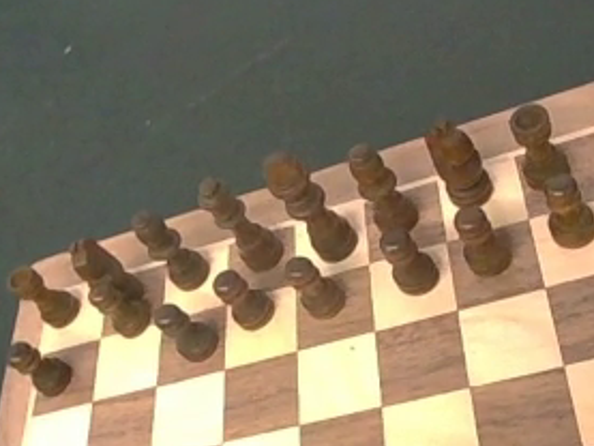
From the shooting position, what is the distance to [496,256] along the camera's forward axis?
286 millimetres

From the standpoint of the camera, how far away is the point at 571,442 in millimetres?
246

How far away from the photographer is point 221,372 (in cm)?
31.8

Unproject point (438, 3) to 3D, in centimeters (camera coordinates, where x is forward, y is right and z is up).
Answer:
(42.2, 7.1, 11.0)

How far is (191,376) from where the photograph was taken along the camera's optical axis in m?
0.324

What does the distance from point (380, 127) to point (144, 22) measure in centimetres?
21.3

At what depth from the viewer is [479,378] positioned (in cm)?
27.0

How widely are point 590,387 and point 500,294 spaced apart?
0.046 meters

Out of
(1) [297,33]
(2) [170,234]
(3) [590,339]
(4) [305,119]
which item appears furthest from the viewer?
(1) [297,33]

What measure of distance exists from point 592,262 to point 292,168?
0.106 m

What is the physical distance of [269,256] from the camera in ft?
1.097

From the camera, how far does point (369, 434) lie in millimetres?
277

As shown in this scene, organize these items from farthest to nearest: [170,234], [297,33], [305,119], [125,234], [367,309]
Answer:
[297,33] > [305,119] > [125,234] > [170,234] > [367,309]

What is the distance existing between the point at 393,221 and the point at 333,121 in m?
0.107

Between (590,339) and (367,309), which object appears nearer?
(590,339)

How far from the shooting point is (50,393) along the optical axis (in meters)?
0.348

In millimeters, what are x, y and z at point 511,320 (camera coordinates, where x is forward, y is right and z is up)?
(278, 71, -33)

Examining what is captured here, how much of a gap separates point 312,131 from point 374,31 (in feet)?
0.219

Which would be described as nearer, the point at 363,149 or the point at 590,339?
the point at 590,339

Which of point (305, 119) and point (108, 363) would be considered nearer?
point (108, 363)

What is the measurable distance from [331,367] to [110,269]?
106mm

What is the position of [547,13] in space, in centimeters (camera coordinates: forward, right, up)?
(38.5, 11.5, 9.6)

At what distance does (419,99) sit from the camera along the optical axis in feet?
1.275
